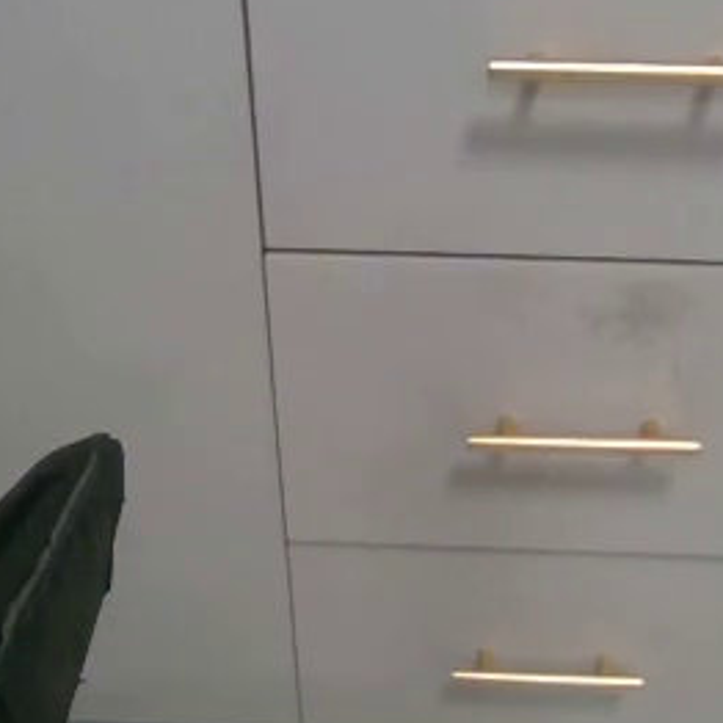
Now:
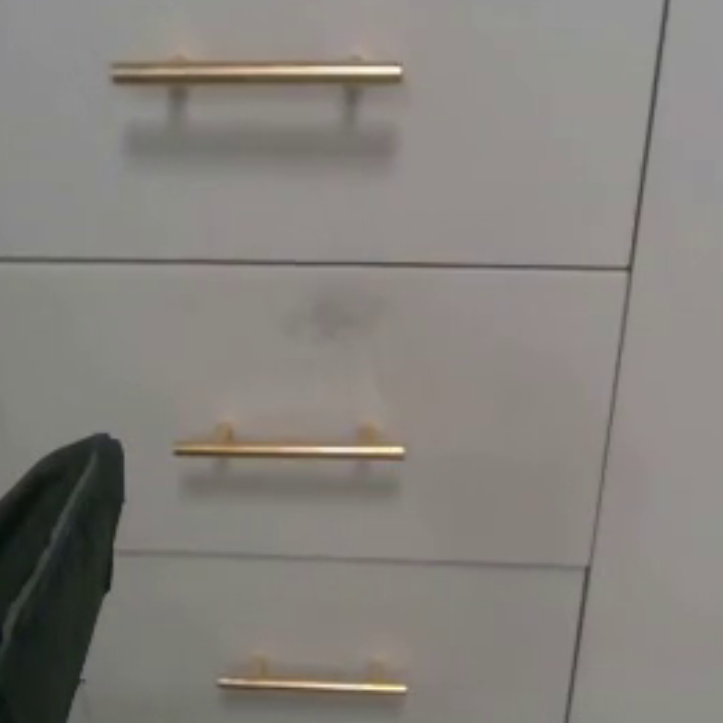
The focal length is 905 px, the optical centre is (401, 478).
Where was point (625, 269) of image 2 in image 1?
out of view
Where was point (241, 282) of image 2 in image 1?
[553, 279]
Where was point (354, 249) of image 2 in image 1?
[674, 247]
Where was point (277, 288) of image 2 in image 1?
[588, 284]
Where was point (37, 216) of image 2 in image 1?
[361, 210]
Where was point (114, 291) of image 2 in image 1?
[422, 285]
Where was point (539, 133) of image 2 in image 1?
out of view
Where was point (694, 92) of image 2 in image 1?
out of view
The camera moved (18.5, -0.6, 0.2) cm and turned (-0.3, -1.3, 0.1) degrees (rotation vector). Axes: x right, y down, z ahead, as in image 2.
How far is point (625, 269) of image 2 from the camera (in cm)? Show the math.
Same point in image 1: out of view, so can't triangulate
Estimated depth ≈ 48.6 cm
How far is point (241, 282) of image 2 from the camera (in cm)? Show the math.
Same point in image 1: (553, 279)
Lens distortion: small
Without the rotation = (553, 279) rotated by (0.3, 1.3, -0.1) degrees = (574, 273)
Disparity in x = 574 - 241 = 333 px
Pixels from centre = 574 - 401 = 173 px
Depth = (focal length * move right - pixels from centre * move ahead) / disparity = (905 * 18.5 - 173 * 0.2) / 333 = (16742.5 - 34.6) / 333 = 16707.9 / 333 = 50.2 cm
